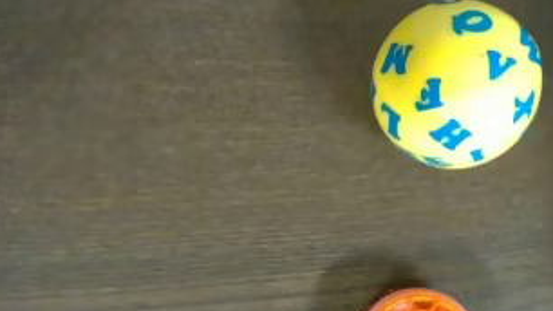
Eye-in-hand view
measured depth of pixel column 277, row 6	27.5 cm
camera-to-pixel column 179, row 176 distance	26.4 cm
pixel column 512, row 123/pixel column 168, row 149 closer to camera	Pixel column 512, row 123
